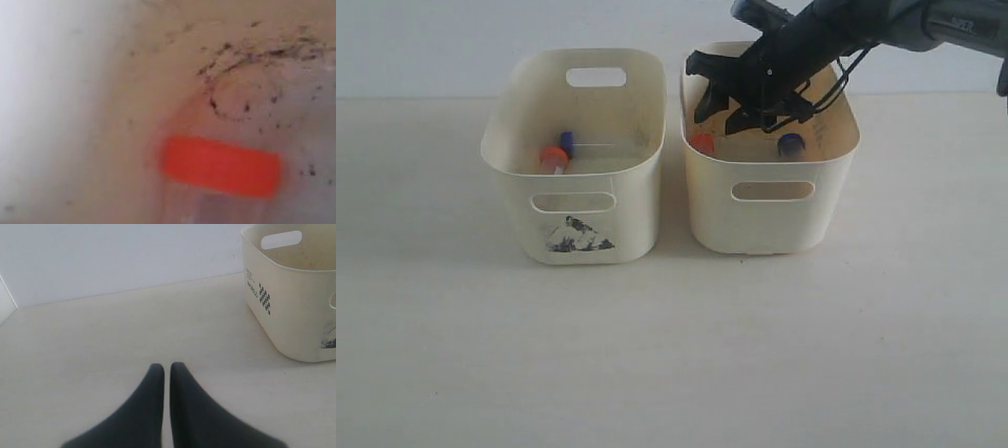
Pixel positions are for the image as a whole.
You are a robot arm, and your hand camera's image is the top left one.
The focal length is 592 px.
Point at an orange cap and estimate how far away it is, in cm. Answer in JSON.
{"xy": [218, 165], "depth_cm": 16.3}
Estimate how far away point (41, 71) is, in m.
0.130
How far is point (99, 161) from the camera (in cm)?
16.0
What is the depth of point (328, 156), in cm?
16.4
